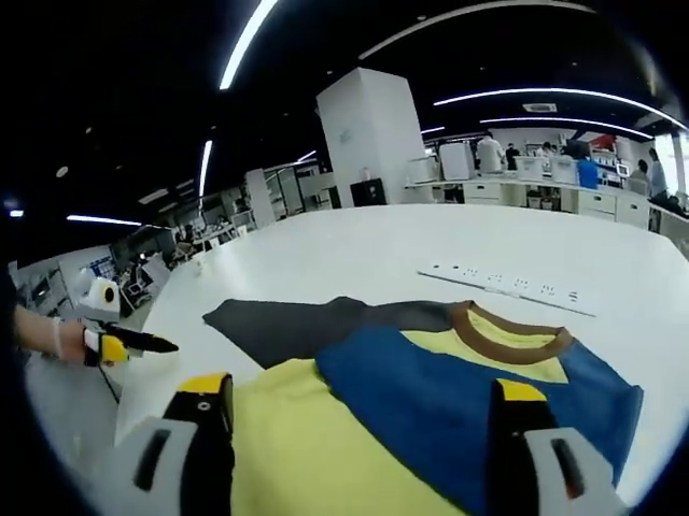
**Taking depth into account, what's the distance between the surface at (280, 263) and the surface at (278, 334)? A rough figure will do.**
Roughly 341 mm.

**How far does the surface at (401, 397) lie from the point of view of this shot? A rough figure will do.**
Somewhere near 156 mm.

**Check whether the surface at (280, 263) lies at a greater depth than the surface at (309, 391). (yes/no)**
yes

**From the camera's point of view, which is nearer: the surface at (328, 145) or the surface at (449, 220)?**
That's the surface at (449, 220).

